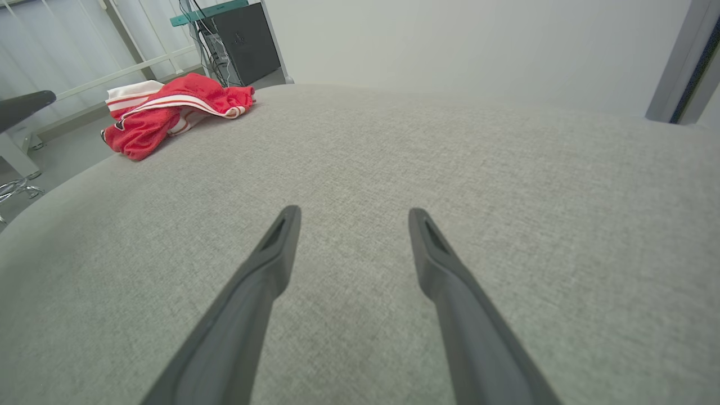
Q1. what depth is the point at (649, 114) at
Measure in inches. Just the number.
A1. 15.8

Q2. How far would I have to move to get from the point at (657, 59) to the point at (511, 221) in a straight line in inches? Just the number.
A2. 18.3

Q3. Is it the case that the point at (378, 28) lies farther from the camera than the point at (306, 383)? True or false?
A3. True.

